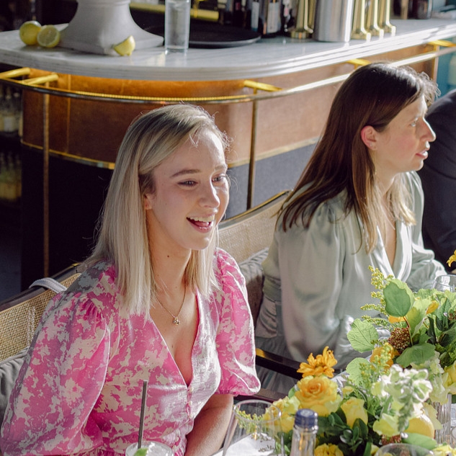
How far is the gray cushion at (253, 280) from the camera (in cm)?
261.7
